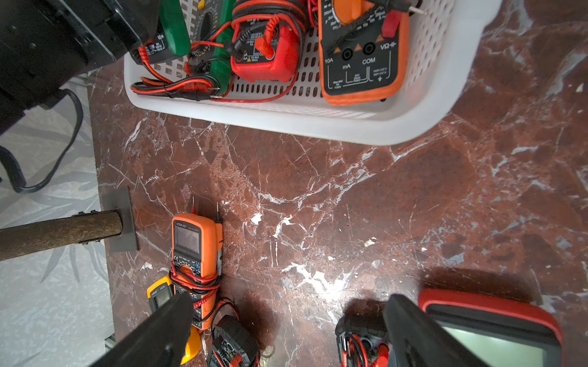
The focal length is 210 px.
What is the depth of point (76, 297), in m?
0.573
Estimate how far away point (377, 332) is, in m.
0.210
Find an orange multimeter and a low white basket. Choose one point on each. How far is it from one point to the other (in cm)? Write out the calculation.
Orange multimeter: pixel (362, 32), depth ≈ 18.2 cm
Low white basket: pixel (446, 32), depth ≈ 11.2 cm
Gap in the image plane ≈ 5.2 cm
Depth gap = 18.2 - 11.2 = 7.0 cm
Straight-line distance = √(gap in the image plane² + depth gap²) = √(5.2² + 7.0²) = 8.7 cm
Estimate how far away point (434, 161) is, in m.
0.199
